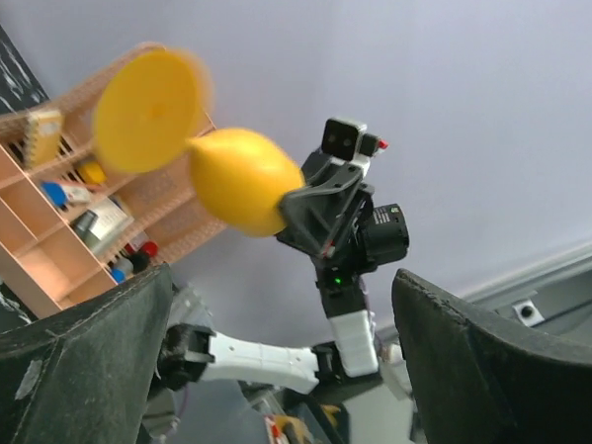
### Between the point at (x=211, y=371) and the point at (x=358, y=266), what's closest to the camera? Use a full sentence.
When the point at (x=211, y=371) and the point at (x=358, y=266) are compared by distance to the camera, the closer is the point at (x=358, y=266).

### How far into the scene is the point at (x=326, y=16), counting from the camera, in metres? Use a full sentence.
The distance from the camera to the point at (x=326, y=16) is 0.684 m.

### I want to know how far the point at (x=575, y=11) is from the point at (x=571, y=16). Measure in metres. Use a full sentence.
Taking depth into account, the point at (x=575, y=11) and the point at (x=571, y=16) are 0.008 m apart.

### How far does the camera sit from the point at (x=571, y=16), in metres? Use a full sentence.
Relative to the camera, the point at (x=571, y=16) sits at a depth of 0.637 m.

### Nearer to camera: the point at (x=84, y=43), or the point at (x=446, y=402)? Use a full sentence.
Between the point at (x=84, y=43) and the point at (x=446, y=402), the lens is nearest to the point at (x=446, y=402).

### Quick one: depth of the point at (x=575, y=11), in metres? Use a full sentence.
From where the picture was taken, the point at (x=575, y=11) is about 0.635 m away.

